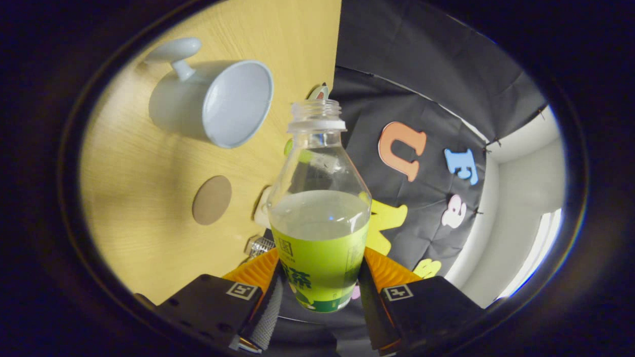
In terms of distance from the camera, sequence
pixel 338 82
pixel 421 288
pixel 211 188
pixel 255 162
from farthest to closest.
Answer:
1. pixel 338 82
2. pixel 255 162
3. pixel 211 188
4. pixel 421 288

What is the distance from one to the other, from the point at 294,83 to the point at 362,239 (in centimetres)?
48.6

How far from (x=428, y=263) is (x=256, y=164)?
1213mm

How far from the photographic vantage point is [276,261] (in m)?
0.11

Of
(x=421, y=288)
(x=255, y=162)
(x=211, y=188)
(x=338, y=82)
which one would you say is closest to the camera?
(x=421, y=288)

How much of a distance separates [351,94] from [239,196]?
0.77m

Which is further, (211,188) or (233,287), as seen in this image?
(211,188)

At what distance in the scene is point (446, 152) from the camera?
791 mm

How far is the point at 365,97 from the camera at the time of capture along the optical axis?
748 mm

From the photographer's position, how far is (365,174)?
75.8 centimetres

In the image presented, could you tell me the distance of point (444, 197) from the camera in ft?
2.59

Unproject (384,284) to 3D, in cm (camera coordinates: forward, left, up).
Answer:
(7.5, -4.1, -7.6)

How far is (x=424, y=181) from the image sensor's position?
780mm

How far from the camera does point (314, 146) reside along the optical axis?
0.09 metres

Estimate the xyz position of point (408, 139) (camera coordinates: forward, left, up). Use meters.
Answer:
(0.768, -0.491, 0.245)

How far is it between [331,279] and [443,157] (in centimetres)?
106.8

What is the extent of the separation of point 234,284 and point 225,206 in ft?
1.11

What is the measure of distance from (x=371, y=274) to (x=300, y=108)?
133 millimetres

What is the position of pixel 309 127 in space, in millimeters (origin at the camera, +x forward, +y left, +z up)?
(89, 5, 33)

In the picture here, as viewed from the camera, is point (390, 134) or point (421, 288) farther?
point (390, 134)

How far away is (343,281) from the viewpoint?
9.6 cm

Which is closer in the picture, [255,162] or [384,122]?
[255,162]

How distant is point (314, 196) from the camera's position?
0.09 m
